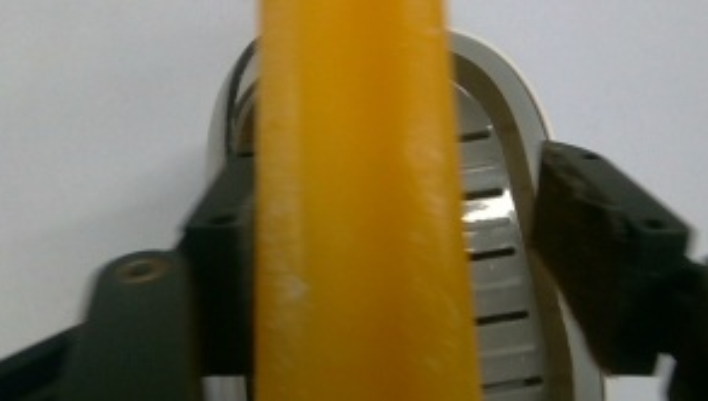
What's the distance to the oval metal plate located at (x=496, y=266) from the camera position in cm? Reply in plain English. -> About 13.5 cm.
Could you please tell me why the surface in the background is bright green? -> It isn't green; it's pale, whitish grey.
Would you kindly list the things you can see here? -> An orange bar, a slotted tray, dark gripper jaws and a pale surface.
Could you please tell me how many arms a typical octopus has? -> Eight arms.
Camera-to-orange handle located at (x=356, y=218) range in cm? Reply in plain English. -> It's 8.8 cm away.
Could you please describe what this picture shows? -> A close-up view shows a long object held upright in front of the camera between dark gripper parts, with a rounded, slotted item lying behind it.
